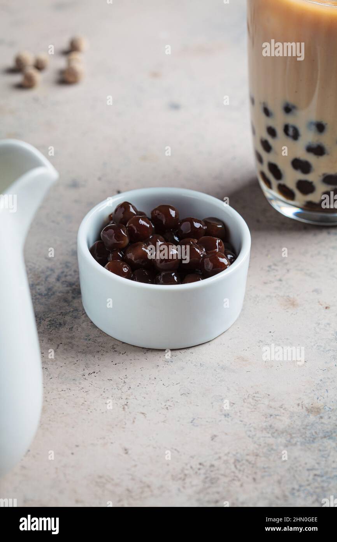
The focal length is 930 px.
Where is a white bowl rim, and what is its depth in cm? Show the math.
Pixel: (179, 193)
Edges: (77, 235), (249, 240)
Apparent span = sqrt((249 - 77)^2 + (240 - 235)^2) = 172 px
Real span: about 7.3 cm
Depth = focal length * real span / apparent span = 930 * 7.3 / 172 = 39.5 cm
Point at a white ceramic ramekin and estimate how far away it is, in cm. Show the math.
Pixel: (155, 300)
Edges: (80, 289), (248, 268)
Apparent span = sqrt((248 - 80)^2 + (289 - 268)^2) = 169 px
Real span: about 6.9 cm
Depth = focal length * real span / apparent span = 930 * 6.9 / 169 = 38.0 cm
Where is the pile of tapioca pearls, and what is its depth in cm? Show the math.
Pixel: (167, 244)
Edges: (94, 243), (234, 251)
Apparent span = sqrt((234 - 94)^2 + (251 - 243)^2) = 140 px
Real span: about 5.9 cm
Depth = focal length * real span / apparent span = 930 * 5.9 / 140 = 39.2 cm
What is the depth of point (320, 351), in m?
0.387
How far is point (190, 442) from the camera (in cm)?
35.0
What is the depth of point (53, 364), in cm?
37.9
